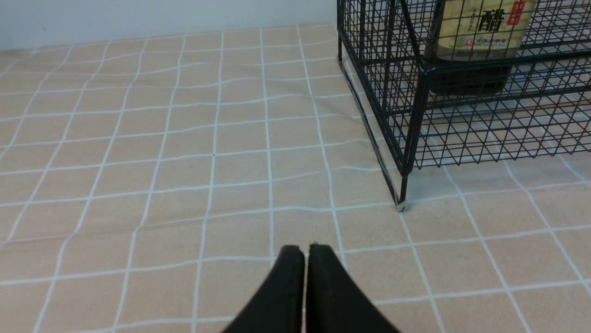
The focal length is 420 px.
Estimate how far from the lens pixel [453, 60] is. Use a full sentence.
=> The distance from the camera to pixel [453, 60] is 32.9cm.
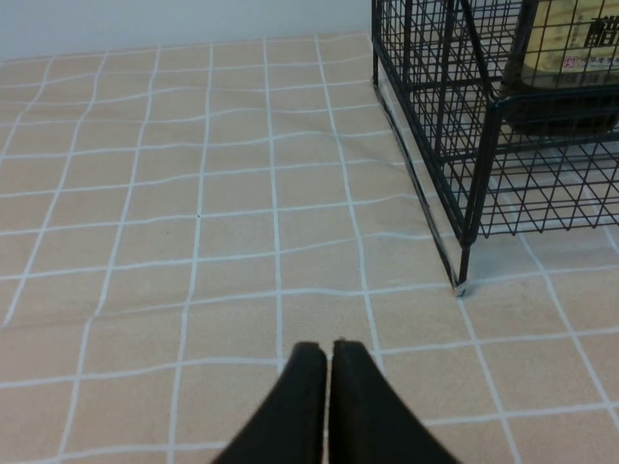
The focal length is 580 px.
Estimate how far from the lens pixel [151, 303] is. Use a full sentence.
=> The distance from the camera to pixel [151, 303] is 31.8cm.
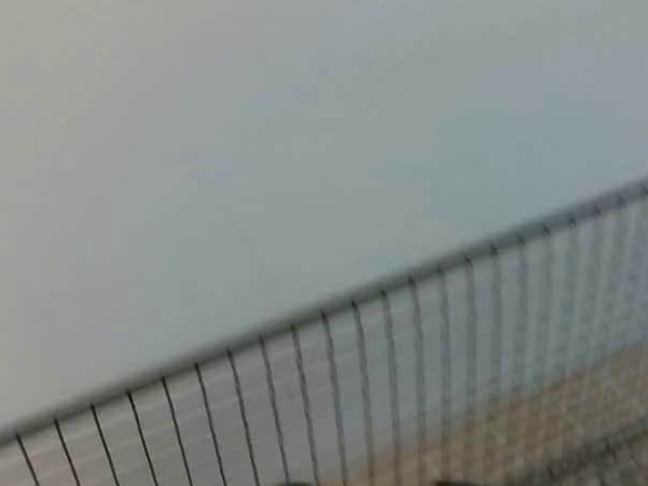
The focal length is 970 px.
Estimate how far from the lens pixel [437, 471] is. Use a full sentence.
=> The distance from the camera to pixel [437, 471] is 58.9cm.
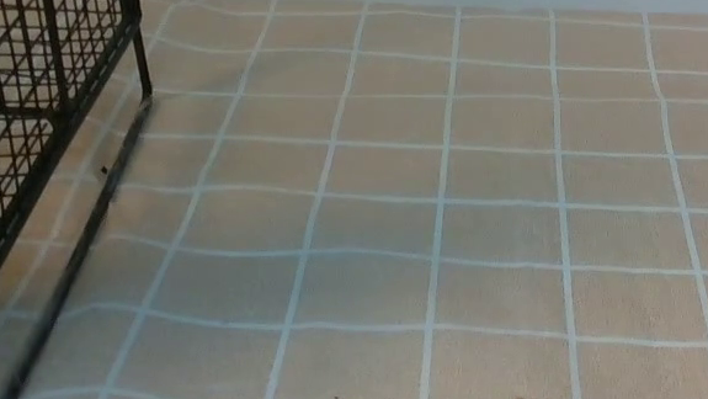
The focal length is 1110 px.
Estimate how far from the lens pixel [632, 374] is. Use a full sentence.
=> The distance from the camera to pixel [632, 374] is 36.6cm.
